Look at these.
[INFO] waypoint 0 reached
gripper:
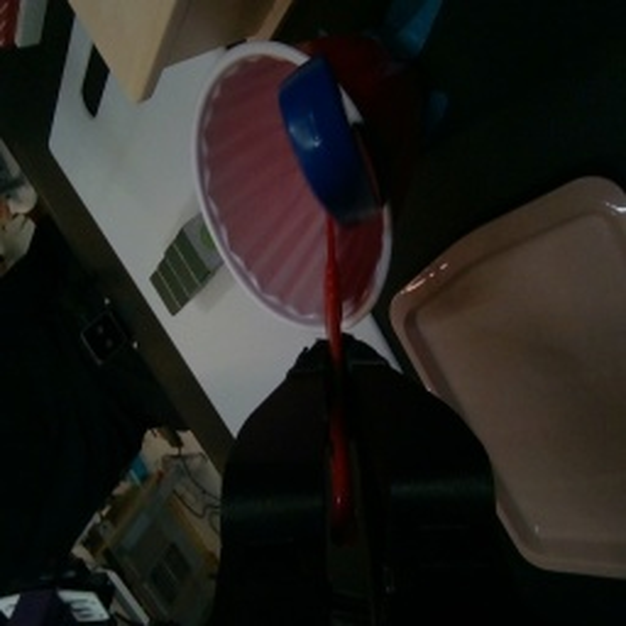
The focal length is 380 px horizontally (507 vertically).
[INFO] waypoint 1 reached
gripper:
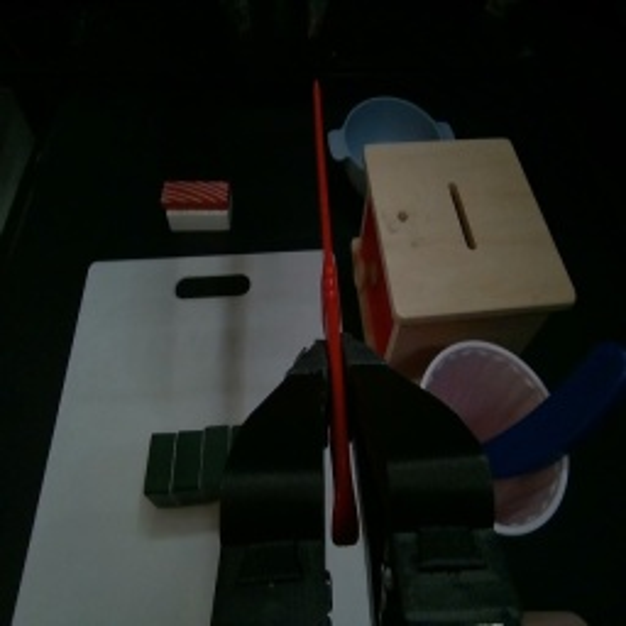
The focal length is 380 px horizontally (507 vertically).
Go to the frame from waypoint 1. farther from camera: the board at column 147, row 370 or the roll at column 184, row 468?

the board

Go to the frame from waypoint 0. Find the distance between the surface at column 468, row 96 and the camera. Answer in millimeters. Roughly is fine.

210 millimeters

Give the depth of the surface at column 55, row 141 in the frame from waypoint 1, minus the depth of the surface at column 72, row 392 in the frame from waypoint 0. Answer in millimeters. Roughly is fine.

-158 millimeters

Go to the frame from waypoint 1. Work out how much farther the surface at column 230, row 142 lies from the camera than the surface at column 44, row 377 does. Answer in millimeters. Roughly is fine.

157 millimeters

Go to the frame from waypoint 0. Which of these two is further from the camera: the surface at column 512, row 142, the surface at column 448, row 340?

the surface at column 448, row 340

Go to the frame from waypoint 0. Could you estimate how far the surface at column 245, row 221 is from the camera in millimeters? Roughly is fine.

202 millimeters

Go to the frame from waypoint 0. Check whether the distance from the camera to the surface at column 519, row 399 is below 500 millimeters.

yes

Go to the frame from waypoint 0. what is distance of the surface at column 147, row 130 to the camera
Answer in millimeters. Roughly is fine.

344 millimeters

